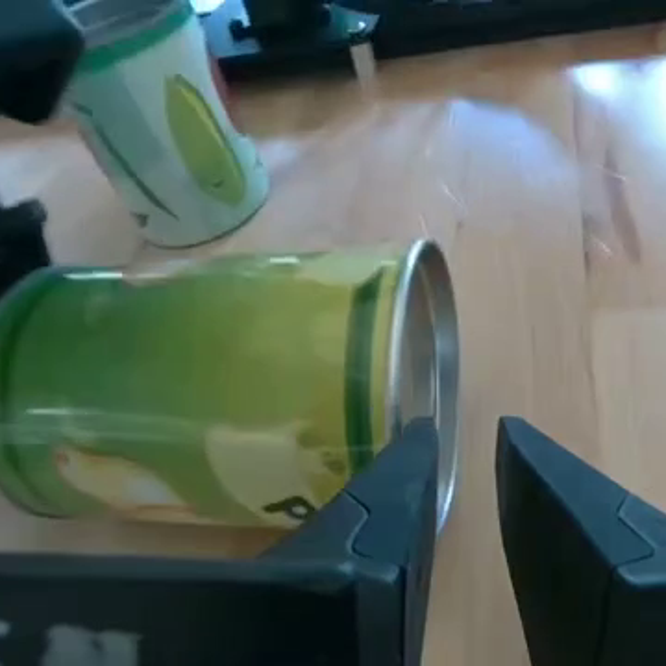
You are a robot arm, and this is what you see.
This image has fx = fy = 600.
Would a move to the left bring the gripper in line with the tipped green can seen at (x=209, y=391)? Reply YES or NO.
YES
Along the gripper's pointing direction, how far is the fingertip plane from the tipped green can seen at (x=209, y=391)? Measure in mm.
8 mm
